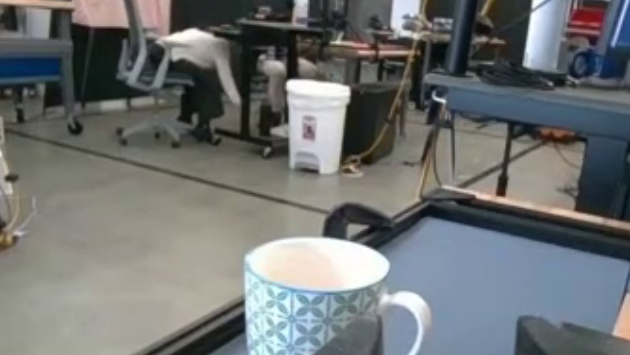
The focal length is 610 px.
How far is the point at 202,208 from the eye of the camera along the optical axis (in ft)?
10.20

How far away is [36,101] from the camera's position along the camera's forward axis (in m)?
4.49

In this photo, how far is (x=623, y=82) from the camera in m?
1.23

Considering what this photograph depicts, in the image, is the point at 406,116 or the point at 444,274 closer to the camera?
the point at 444,274

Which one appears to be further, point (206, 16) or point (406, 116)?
point (406, 116)

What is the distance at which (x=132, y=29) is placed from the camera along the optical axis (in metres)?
3.75

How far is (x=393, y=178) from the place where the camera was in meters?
3.75

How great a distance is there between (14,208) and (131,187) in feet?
1.98

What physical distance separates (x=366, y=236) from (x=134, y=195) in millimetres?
2794

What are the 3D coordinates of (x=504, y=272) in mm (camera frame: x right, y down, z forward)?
(195, 97, 604)

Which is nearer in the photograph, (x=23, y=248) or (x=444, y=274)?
(x=444, y=274)

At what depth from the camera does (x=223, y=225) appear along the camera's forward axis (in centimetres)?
288.8

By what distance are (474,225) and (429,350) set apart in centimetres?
32.2

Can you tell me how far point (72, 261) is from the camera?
248.2 cm

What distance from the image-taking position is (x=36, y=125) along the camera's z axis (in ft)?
15.26

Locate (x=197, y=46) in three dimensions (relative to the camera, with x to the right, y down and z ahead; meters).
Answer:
(-0.690, -0.779, 3.884)

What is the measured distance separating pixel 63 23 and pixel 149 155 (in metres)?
0.94

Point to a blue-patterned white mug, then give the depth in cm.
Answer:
(317,314), 31.4 cm
